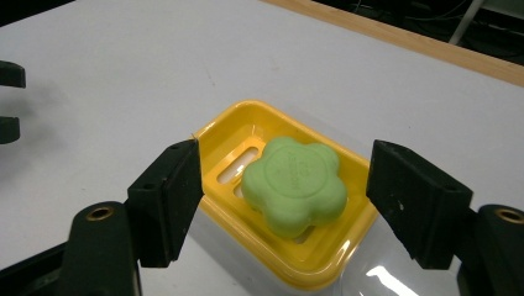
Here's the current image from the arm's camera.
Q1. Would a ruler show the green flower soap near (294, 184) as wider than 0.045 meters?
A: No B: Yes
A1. B: Yes

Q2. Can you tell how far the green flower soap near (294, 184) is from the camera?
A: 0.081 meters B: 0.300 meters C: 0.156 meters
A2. C: 0.156 meters

